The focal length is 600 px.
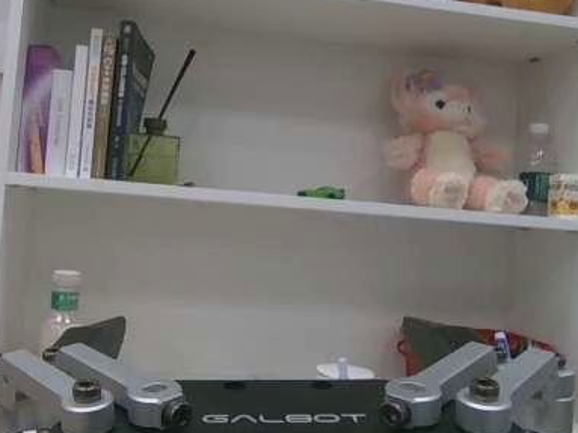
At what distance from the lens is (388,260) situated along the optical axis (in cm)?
122.4

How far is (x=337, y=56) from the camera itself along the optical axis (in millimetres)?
1193

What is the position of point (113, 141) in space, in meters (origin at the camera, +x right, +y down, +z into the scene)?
(-0.275, -0.119, 0.910)

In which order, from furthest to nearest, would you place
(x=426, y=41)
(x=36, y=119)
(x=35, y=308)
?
(x=426, y=41)
(x=35, y=308)
(x=36, y=119)

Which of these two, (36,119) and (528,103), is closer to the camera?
(36,119)

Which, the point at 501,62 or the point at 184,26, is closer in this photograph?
the point at 184,26

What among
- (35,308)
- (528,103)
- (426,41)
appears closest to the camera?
(35,308)

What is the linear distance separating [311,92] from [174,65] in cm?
27.5

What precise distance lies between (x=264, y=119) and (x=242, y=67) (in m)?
0.112

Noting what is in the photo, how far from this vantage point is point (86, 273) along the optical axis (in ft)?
3.544

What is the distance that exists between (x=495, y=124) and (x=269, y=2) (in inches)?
22.53

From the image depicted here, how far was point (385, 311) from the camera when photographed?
122.4cm

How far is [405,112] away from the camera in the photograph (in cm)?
114.2

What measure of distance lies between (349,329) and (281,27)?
0.601 metres

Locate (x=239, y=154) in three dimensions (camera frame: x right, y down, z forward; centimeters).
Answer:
(-9.9, -12.1, 114.9)

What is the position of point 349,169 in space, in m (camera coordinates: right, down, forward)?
(0.117, -0.094, 1.203)

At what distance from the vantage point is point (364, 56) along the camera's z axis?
1.206 m

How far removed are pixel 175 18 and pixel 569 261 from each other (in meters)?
0.842

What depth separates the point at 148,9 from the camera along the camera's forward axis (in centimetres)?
105.2

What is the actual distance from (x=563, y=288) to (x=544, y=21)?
0.473 metres

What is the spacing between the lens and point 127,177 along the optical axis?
38.42 inches

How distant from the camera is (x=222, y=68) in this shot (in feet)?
3.731
